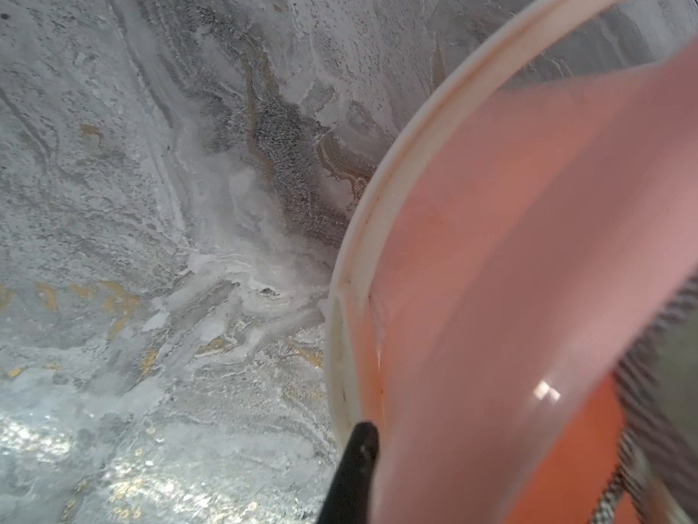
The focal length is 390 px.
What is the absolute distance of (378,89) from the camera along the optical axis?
0.217 meters

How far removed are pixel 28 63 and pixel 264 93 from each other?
9.1cm

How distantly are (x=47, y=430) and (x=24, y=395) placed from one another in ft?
0.054

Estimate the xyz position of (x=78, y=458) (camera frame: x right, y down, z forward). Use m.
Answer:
(-0.111, 0.076, 0.186)

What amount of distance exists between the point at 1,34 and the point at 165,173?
2.90 inches

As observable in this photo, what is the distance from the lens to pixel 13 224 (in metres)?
0.174

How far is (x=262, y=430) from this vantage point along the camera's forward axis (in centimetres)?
20.8

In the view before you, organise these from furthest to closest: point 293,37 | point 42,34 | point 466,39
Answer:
1. point 466,39
2. point 293,37
3. point 42,34

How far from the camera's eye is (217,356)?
0.200m

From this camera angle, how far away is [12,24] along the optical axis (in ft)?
0.550

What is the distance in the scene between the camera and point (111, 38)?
0.178 meters

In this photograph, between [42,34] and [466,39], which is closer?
[42,34]

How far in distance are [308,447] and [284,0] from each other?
0.220 metres

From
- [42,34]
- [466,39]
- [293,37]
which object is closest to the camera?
[42,34]

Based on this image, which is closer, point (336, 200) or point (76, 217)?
point (76, 217)

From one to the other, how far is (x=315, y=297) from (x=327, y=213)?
0.043 m

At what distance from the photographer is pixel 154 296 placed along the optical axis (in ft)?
0.625

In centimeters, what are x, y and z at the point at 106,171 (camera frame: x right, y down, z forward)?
(-10.3, -3.8, 18.2)

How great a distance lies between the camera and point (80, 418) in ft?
0.606

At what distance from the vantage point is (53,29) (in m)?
0.172

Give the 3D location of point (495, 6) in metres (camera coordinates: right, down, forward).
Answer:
(0.100, -0.163, 0.239)

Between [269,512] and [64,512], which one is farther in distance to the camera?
[269,512]
